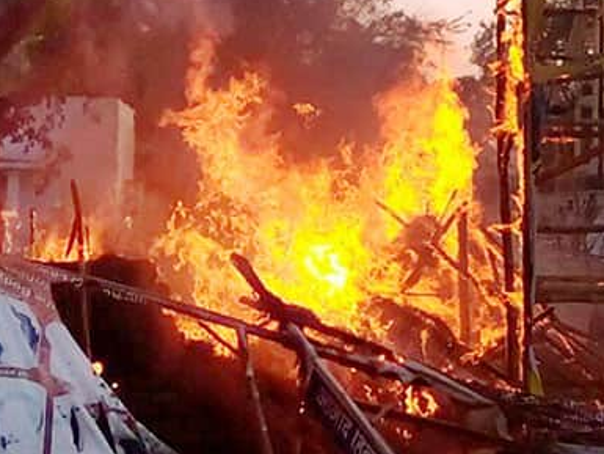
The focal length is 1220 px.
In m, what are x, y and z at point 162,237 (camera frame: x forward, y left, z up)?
(13.84, 1.56, -0.11)

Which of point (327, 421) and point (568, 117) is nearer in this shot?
point (327, 421)

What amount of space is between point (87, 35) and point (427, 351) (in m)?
6.52

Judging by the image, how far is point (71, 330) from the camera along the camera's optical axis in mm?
8248

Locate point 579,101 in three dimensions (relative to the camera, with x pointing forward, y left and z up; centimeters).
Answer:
(1114, -258, 116)

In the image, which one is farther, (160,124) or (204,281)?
(160,124)

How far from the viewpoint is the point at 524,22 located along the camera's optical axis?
35.1ft

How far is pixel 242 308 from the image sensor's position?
11.6m

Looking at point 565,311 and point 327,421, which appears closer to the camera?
point 327,421

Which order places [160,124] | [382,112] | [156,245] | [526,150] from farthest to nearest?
[160,124] > [382,112] > [156,245] > [526,150]

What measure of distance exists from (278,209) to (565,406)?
20.4 feet

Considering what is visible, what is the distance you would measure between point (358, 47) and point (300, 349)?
2219cm

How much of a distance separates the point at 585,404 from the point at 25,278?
15.3ft

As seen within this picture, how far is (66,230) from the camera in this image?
69.7 feet

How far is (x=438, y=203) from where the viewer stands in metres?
15.7

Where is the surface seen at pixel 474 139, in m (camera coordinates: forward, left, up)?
(19.56, -2.80, 1.42)

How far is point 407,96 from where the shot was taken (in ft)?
57.9

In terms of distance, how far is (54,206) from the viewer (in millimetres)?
25346

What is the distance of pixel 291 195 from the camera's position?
15.2 metres

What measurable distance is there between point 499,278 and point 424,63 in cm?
1043

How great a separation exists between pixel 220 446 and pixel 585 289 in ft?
12.6

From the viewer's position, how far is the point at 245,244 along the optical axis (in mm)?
13831

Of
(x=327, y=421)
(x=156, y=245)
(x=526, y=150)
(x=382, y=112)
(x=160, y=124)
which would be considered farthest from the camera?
(x=160, y=124)
